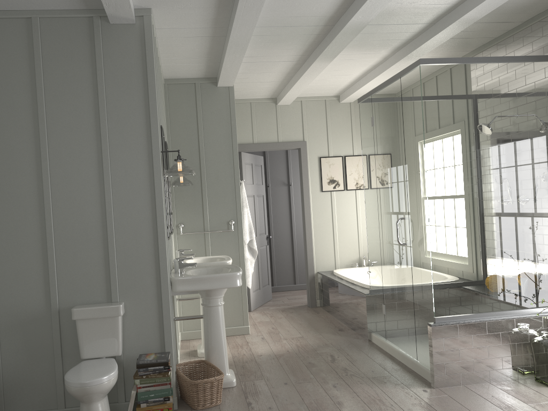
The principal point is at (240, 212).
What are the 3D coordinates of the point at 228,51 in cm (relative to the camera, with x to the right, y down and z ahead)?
(-10, -135, 396)

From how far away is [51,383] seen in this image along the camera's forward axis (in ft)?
10.5

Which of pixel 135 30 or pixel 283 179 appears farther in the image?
pixel 283 179

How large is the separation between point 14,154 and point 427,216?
291 cm

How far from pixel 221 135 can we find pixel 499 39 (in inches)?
109

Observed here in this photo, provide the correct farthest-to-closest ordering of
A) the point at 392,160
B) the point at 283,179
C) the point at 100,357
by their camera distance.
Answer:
the point at 283,179
the point at 392,160
the point at 100,357

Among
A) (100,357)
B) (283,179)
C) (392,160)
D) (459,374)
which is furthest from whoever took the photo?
(283,179)

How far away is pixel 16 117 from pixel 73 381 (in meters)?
1.75

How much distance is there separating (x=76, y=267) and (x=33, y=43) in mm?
1531

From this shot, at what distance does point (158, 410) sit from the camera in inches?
122

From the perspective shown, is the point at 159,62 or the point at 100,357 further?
the point at 159,62

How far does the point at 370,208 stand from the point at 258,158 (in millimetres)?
2589

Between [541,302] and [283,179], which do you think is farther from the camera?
[283,179]

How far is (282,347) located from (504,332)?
1953 millimetres

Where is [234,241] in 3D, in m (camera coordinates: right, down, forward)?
(-0.07, 0.30, 5.11)

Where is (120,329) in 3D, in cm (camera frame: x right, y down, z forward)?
(-80, 78, 315)

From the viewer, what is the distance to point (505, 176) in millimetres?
3475

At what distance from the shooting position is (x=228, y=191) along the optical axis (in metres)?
5.10

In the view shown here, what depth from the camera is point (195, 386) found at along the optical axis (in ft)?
10.6

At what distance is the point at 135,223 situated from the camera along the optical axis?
128 inches

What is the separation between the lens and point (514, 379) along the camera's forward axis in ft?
11.3

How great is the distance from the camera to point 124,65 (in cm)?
324

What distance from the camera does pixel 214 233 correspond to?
16.7 ft
